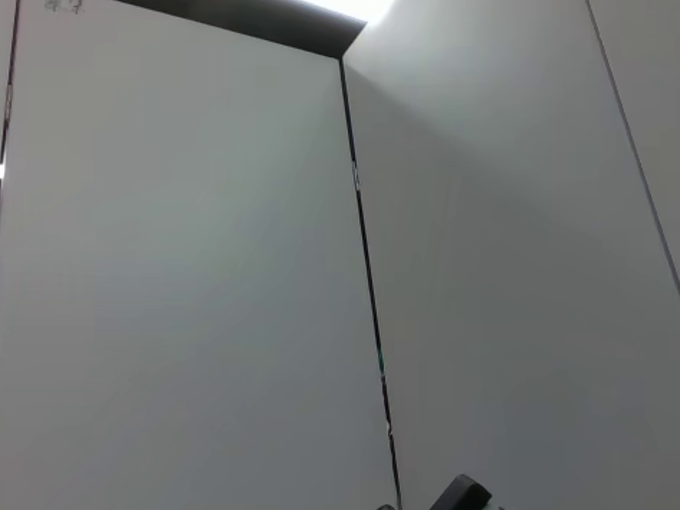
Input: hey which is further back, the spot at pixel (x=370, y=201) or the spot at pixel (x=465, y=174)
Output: The spot at pixel (x=370, y=201)
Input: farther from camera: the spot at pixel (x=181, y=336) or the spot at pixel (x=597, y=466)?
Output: The spot at pixel (x=181, y=336)
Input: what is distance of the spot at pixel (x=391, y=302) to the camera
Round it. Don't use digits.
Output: Ninety-five centimetres
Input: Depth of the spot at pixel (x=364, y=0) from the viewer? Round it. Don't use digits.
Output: Two hundred sixty-two centimetres
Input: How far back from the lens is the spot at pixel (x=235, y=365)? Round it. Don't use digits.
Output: Eighty-eight centimetres
